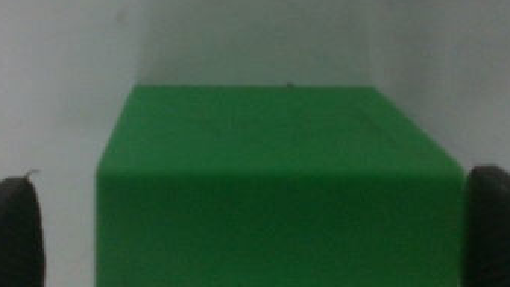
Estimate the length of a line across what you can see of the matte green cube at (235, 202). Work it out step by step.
Physical size ≈ 5.4 cm
Endpoints: (96, 202), (462, 202)
Size in pixels = 462 − 96 = 366 px
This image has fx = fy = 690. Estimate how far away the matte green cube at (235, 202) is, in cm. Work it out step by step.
Depth = focal length × physical size / size in pixels = 690 × 5.4 / 366 = 10.2 cm
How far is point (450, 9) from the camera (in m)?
0.144
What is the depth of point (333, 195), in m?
0.097
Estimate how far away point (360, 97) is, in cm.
14.3
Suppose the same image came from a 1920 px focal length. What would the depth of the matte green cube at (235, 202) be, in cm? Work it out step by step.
Depth = focal length × physical size / size in pixels = 1920 × 5.4 / 366 = 28.3 cm
